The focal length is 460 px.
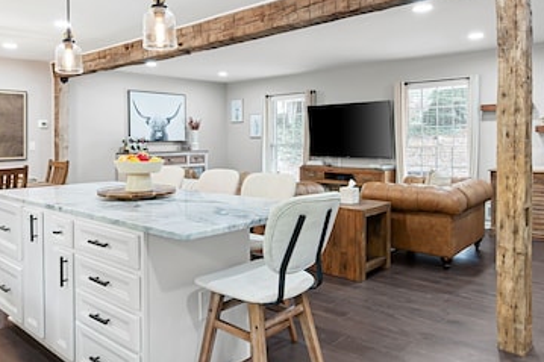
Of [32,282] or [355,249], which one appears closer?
[32,282]

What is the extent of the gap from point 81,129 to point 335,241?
17.1 ft

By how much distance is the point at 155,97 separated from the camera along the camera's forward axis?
8.62 meters

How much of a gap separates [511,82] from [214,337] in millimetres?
2161

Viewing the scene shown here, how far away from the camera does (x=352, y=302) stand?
3.66 m

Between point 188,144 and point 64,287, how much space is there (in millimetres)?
7027

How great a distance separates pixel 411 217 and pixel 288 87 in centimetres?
482

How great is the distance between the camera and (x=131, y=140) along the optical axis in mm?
8161

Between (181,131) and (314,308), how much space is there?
6322mm

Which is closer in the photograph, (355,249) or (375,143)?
(355,249)

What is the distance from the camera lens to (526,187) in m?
2.72

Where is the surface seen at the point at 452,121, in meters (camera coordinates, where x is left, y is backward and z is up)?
(-2.63, -6.74, 0.88)

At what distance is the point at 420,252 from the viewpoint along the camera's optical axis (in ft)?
15.2

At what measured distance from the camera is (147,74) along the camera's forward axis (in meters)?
8.35

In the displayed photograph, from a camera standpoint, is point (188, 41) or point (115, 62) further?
point (115, 62)

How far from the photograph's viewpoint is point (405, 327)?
320cm

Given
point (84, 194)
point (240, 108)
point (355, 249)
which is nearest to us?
point (84, 194)

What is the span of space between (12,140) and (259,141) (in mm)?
4493

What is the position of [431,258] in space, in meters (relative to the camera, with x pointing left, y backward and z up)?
(-1.70, -5.07, -0.81)

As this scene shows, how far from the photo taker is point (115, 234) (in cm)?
209

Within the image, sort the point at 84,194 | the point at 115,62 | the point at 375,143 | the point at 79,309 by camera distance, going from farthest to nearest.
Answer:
the point at 375,143
the point at 115,62
the point at 84,194
the point at 79,309

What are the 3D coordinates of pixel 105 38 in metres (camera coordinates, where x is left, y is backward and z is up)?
(2.02, -5.43, 1.73)

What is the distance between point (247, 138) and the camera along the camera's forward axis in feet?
31.7
